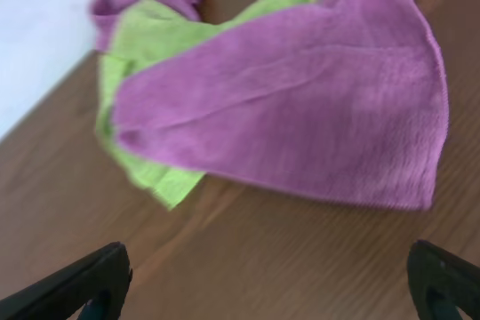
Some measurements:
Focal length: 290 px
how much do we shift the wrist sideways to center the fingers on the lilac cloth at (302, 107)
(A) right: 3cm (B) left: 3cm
A
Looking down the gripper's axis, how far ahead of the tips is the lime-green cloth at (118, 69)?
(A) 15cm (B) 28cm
B
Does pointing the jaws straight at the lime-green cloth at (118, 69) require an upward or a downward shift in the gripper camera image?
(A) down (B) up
B
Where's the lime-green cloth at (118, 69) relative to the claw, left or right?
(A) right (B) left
B
